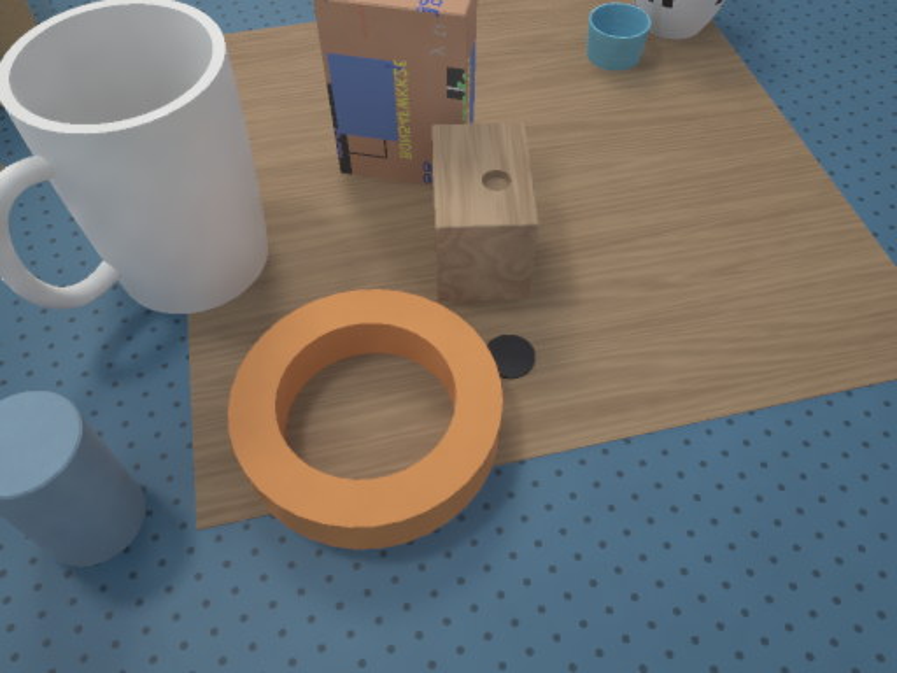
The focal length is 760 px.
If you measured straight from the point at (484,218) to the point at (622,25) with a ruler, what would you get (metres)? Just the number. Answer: 0.24
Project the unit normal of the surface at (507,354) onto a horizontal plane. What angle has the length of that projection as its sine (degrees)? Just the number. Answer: 0
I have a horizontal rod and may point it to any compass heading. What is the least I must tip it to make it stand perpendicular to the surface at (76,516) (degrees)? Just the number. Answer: 0
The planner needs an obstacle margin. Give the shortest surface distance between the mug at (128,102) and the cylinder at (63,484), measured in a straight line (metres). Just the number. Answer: 0.06
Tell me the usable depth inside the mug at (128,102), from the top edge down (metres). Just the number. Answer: 0.11
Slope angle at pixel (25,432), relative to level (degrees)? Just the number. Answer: 0
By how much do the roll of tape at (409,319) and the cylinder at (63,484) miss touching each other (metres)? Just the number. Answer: 0.04
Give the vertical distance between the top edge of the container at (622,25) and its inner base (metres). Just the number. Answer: 0.02
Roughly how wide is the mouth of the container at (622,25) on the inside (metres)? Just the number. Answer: 0.04
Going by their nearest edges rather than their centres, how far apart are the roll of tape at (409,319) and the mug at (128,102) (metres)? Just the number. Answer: 0.04
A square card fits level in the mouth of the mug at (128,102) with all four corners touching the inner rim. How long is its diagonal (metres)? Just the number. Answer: 0.08
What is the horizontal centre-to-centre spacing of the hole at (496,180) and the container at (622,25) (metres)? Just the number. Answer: 0.19
